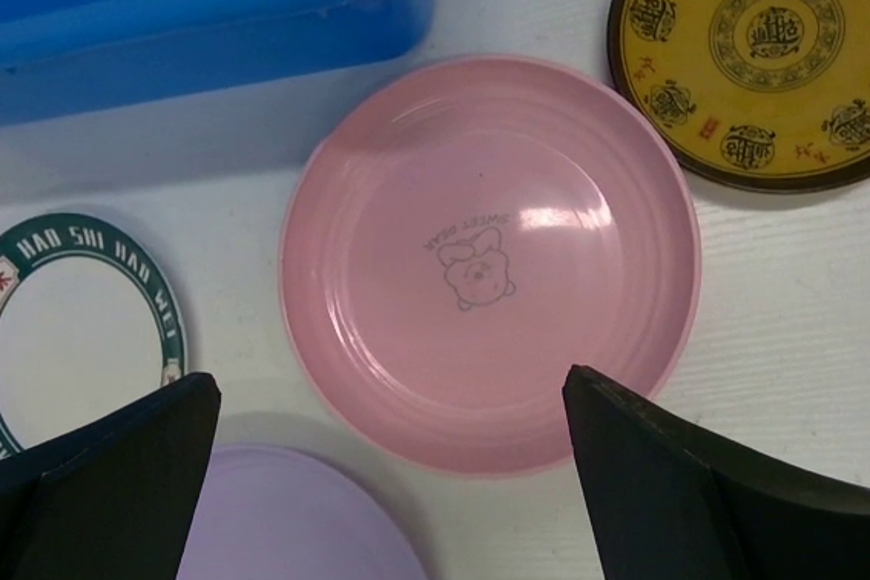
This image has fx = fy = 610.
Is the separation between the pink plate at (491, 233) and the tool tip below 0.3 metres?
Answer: yes
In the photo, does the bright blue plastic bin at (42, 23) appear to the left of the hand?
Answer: yes
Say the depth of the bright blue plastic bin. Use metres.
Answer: ~0.236 metres
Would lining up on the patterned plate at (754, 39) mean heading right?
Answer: yes
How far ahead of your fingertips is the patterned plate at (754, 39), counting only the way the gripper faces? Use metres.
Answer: ~0.185 metres
